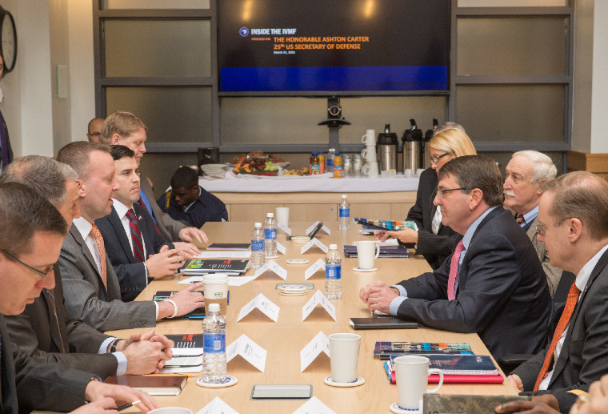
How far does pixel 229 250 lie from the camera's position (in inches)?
145

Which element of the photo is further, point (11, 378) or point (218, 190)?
point (218, 190)

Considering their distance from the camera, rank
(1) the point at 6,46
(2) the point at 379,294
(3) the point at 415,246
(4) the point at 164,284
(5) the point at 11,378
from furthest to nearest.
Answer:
(1) the point at 6,46 > (3) the point at 415,246 > (4) the point at 164,284 > (2) the point at 379,294 > (5) the point at 11,378

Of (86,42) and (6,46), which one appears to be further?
(86,42)

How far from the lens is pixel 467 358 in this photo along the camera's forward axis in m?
1.91

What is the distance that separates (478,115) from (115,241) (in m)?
4.56

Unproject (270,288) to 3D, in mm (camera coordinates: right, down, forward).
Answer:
(-131, 322, 2842)

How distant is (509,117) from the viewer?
6844 mm

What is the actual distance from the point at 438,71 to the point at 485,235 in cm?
443

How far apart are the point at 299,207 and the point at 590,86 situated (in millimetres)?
2730

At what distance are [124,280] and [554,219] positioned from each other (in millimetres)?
1762

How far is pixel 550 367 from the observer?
2.21 m

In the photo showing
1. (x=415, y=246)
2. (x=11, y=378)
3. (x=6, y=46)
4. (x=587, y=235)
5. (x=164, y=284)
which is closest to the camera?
(x=11, y=378)

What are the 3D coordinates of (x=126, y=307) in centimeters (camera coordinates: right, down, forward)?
(-59, 33, 237)

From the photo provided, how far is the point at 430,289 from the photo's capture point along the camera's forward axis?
9.51 ft

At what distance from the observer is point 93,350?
2.21 metres

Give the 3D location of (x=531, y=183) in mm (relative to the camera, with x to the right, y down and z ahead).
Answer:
(1140, -116, 3611)

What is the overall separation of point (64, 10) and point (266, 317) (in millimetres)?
5042

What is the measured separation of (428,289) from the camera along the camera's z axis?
9.46 ft

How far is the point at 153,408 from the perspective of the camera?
5.34 ft

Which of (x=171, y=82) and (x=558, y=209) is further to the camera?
(x=171, y=82)

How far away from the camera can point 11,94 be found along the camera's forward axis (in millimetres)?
5805

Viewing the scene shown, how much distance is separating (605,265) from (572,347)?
0.79 feet
